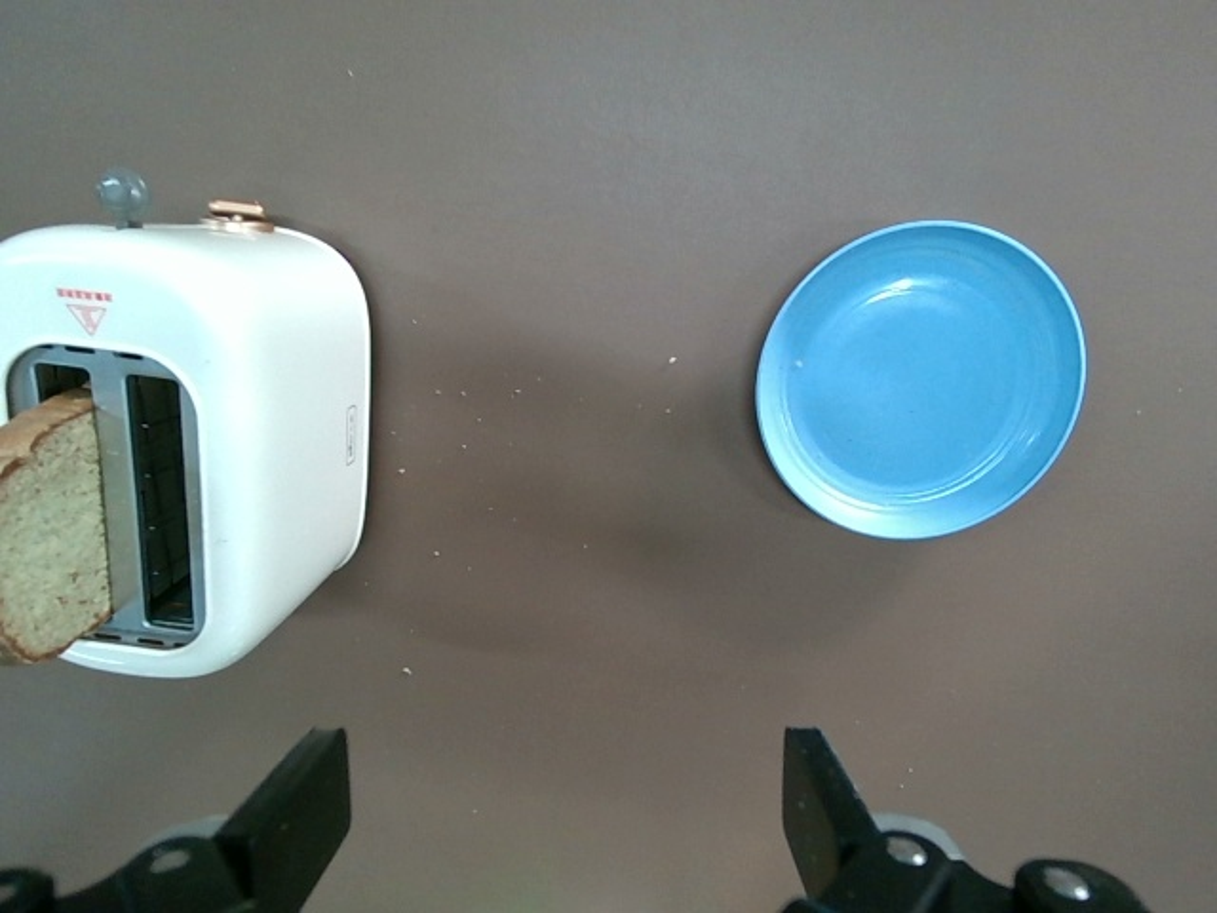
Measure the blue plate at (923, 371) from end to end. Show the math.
Real span: about 19.7 cm
Edges: (757, 379), (1084, 379)
Span in pixels = 1084 - 757 = 327 px
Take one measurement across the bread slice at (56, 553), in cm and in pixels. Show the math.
Real span: about 11.6 cm
Edges: (56, 396), (56, 655)
Span in pixels = 655 - 396 = 259 px
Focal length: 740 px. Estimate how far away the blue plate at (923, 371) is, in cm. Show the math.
Depth = focal length * real span / span in pixels = 740 * 19.7 / 327 = 44.6 cm
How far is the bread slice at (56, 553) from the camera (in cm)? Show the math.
Depth = focal length * real span / span in pixels = 740 * 11.6 / 259 = 33.1 cm
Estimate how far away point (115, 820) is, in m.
0.608
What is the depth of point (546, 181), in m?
0.450
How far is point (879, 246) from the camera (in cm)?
43.6
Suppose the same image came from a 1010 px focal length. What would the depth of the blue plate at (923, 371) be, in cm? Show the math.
Depth = focal length * real span / span in pixels = 1010 * 19.7 / 327 = 60.8 cm
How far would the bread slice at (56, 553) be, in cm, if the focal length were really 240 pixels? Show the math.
Depth = focal length * real span / span in pixels = 240 * 11.6 / 259 = 10.7 cm
